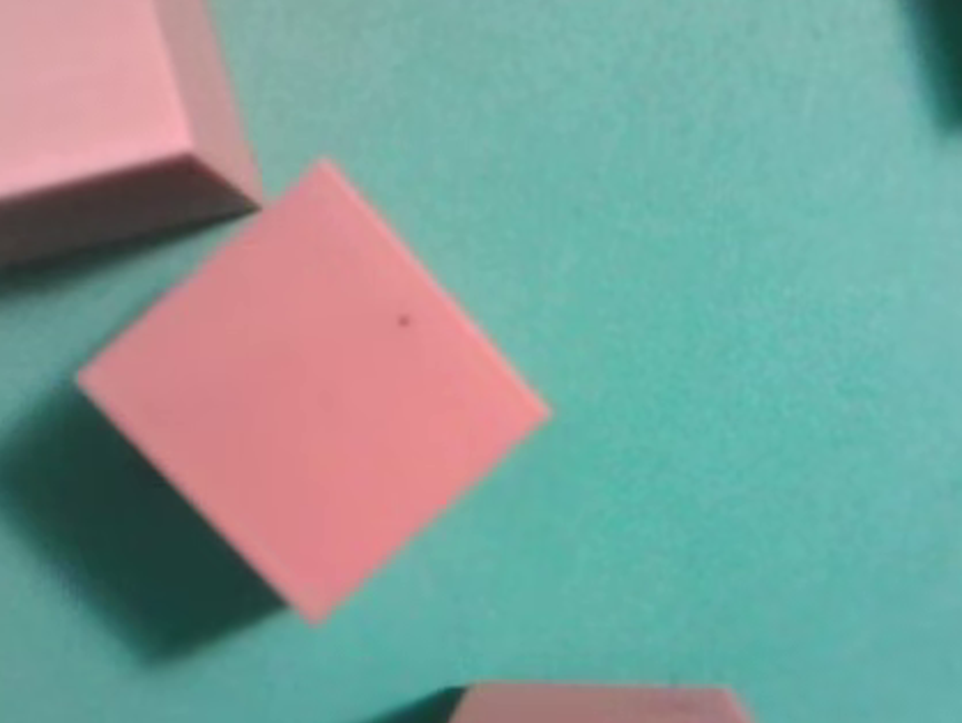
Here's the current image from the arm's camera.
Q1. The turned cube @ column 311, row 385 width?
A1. 3.0 centimeters.

